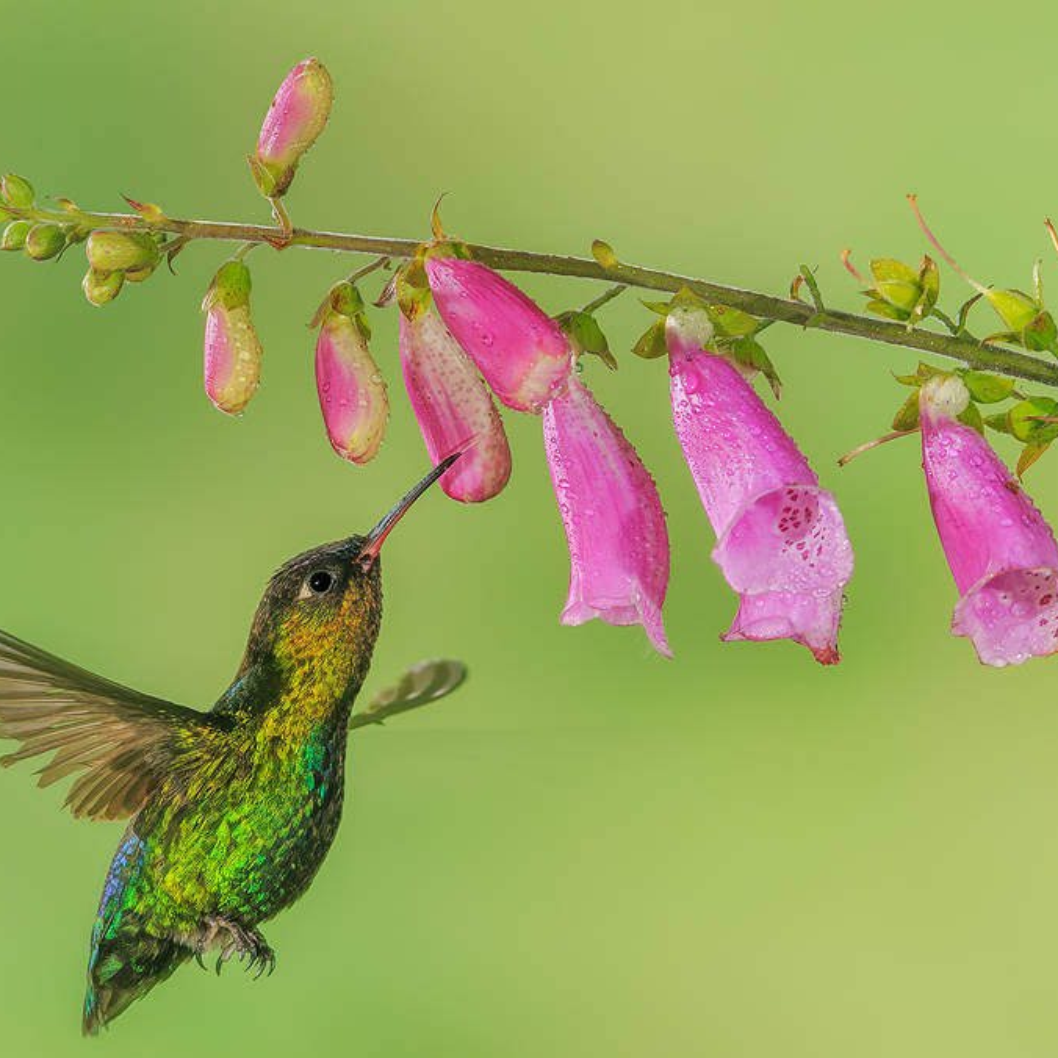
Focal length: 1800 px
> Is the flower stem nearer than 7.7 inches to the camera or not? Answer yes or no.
No.
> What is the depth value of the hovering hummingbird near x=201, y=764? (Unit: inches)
10.9 inches.
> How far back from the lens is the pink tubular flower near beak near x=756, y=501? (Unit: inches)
10.0 inches.
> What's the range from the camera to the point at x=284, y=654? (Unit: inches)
10.6 inches.
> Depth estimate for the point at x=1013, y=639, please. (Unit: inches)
10.1 inches.
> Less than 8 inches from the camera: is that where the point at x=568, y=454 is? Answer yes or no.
No.
